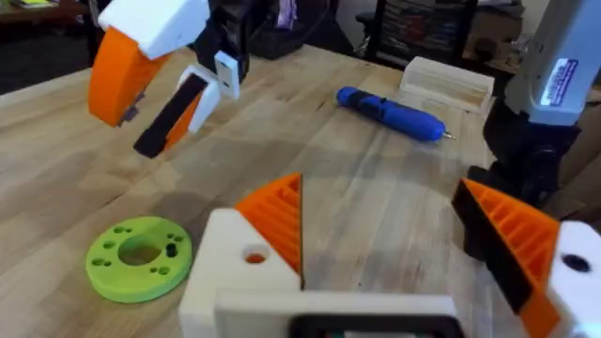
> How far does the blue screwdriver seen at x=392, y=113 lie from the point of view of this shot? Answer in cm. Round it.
The blue screwdriver seen at x=392, y=113 sits about 59 cm away.
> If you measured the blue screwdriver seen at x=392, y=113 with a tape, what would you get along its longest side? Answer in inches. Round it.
I'd say 9 in.
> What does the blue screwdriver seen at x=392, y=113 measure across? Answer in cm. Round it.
The blue screwdriver seen at x=392, y=113: about 4 cm.
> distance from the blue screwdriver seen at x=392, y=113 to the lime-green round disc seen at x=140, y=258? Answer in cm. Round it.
Roughly 45 cm in a straight line.
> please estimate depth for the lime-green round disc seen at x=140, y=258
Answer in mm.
About 318 mm from the camera.
